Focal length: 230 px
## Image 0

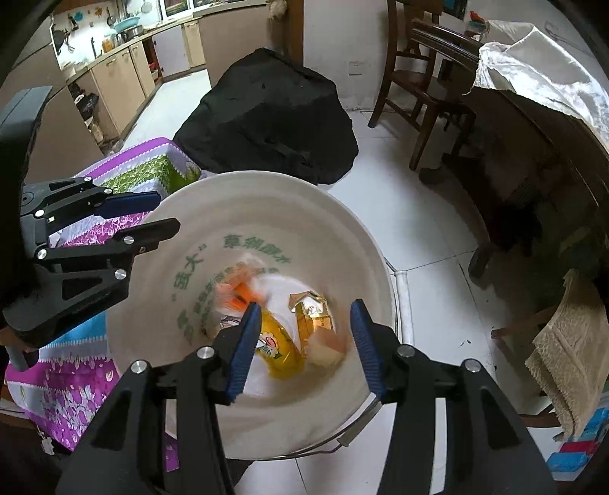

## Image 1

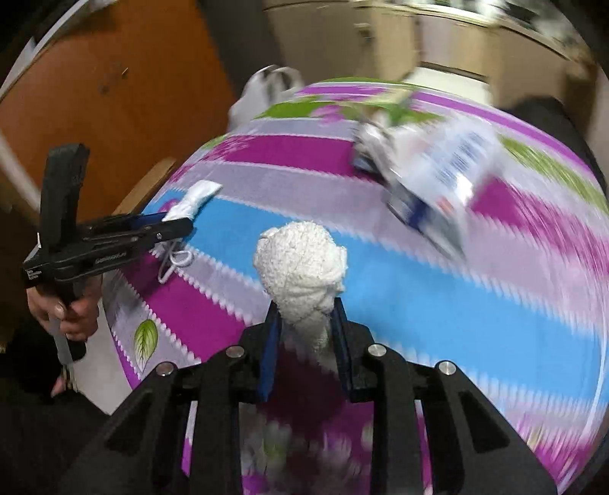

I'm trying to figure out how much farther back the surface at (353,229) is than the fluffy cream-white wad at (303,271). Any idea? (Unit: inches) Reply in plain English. It's 2.8 inches deeper.
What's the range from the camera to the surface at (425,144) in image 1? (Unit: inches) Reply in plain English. The camera is 5.8 inches from the surface at (425,144) in image 1.
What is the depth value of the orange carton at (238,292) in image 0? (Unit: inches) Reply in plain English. It's roughly 13.8 inches from the lens.
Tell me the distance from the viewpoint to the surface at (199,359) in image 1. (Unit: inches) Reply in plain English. Maybe 5.5 inches.
